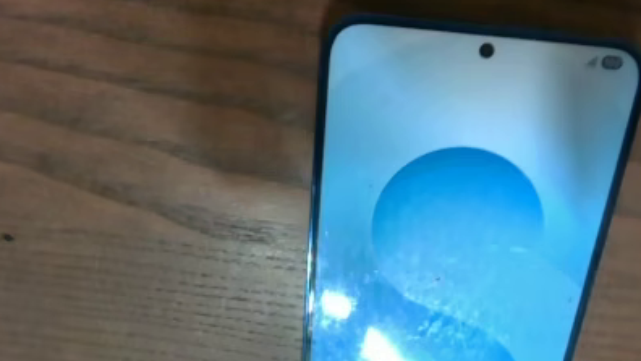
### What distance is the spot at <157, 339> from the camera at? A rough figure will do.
~0.16 m

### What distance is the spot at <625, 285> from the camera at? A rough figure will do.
~0.14 m

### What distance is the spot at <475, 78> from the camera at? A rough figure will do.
~0.12 m

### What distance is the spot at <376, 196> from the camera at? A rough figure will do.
~0.13 m

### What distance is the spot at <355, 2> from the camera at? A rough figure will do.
~0.13 m

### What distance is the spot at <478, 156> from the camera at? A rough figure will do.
~0.12 m

